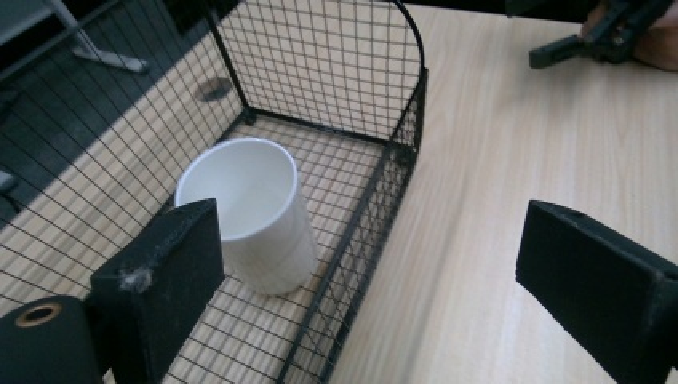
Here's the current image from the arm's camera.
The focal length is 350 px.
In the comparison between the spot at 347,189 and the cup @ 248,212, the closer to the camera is the cup @ 248,212.
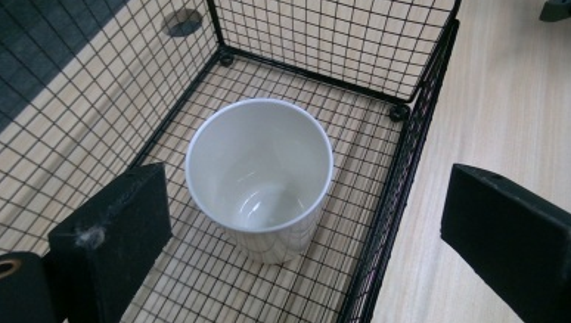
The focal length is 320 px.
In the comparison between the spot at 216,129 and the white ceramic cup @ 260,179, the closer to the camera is the spot at 216,129.
